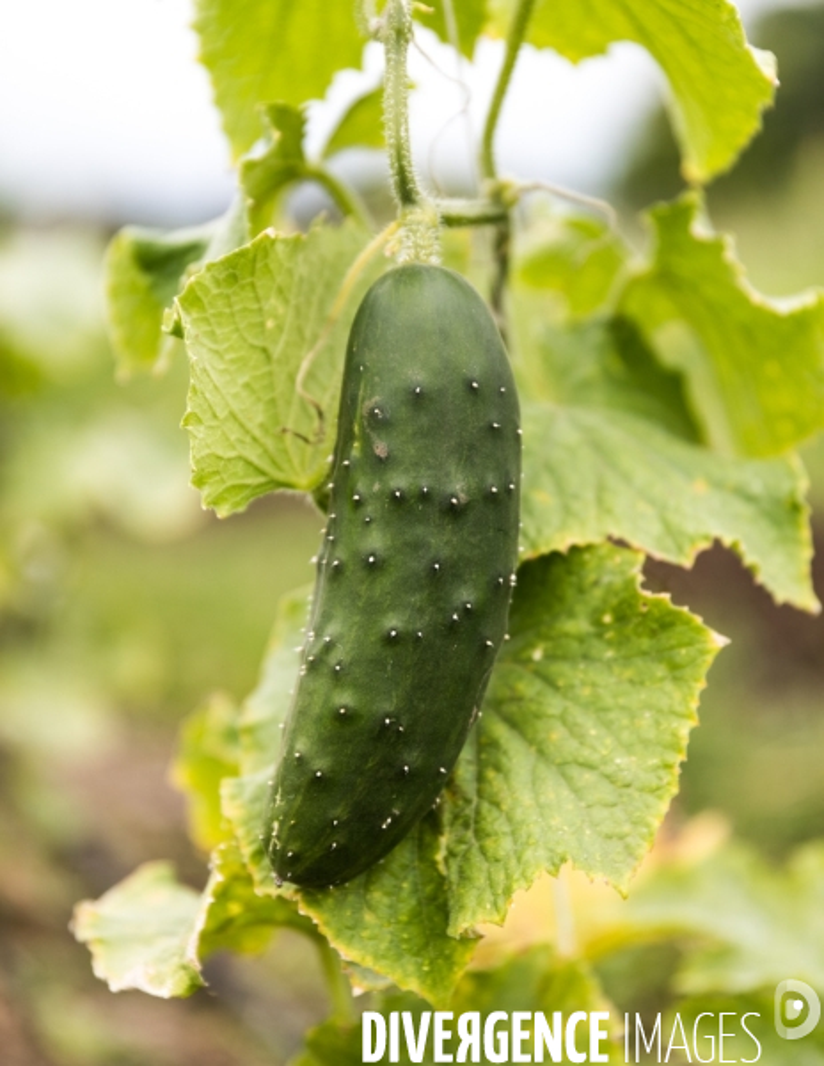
Operator: Where along the depth axis is the cucumber at column 398, row 580, counting from the camera in millimetres?
Robot: 389mm.
Operator: How wide does the vine stem at column 336, row 983 measure in millimetres?
Robot: 6mm.
Operator: Measure longest side of the cucumber at column 398, row 580. (Unit: millimetres)
Robot: 135mm.
